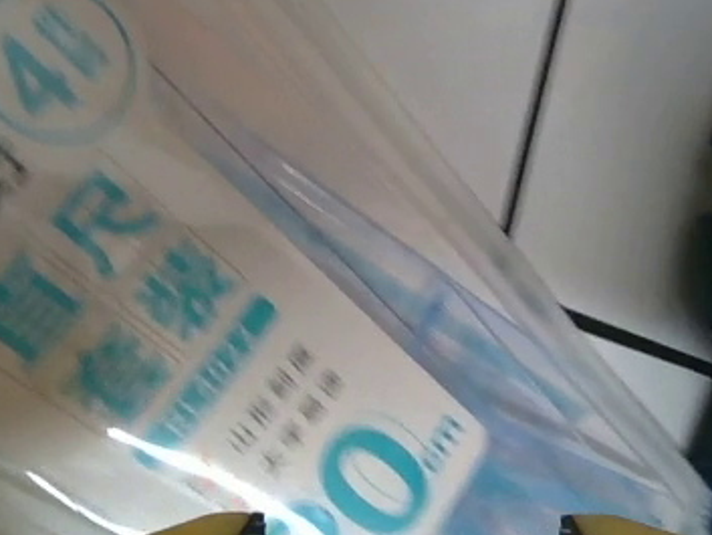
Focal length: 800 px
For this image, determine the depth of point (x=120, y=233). Point (x=120, y=233) sits about 11.6 cm away.
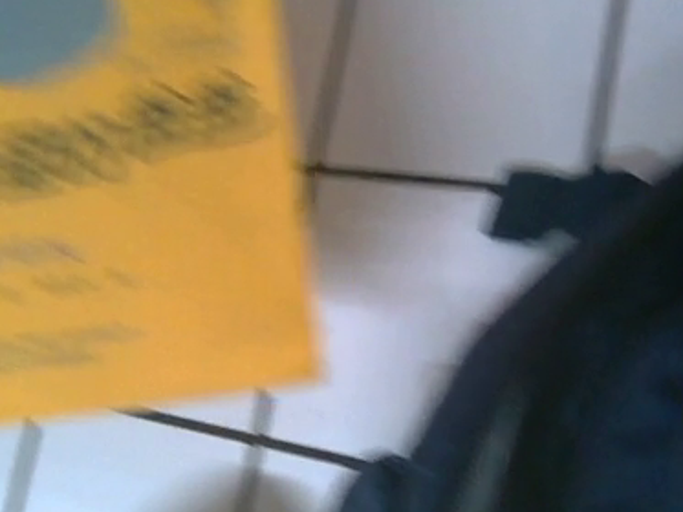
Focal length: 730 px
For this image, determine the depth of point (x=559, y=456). Point (x=559, y=456) sits about 18.9 cm away.
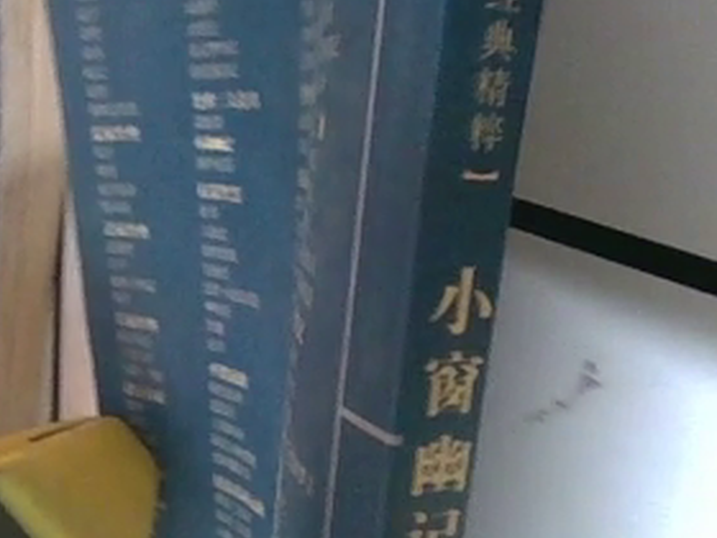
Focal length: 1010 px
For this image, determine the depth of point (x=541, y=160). Point (x=541, y=160) sits about 13.8 cm away.
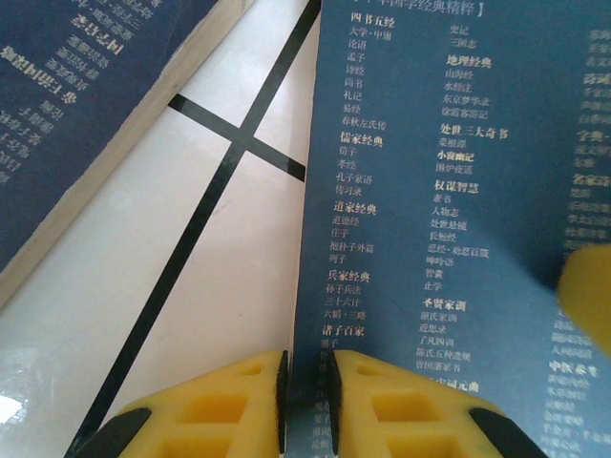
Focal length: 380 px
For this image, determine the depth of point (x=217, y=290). Point (x=217, y=290) sits about 9.5 cm away.
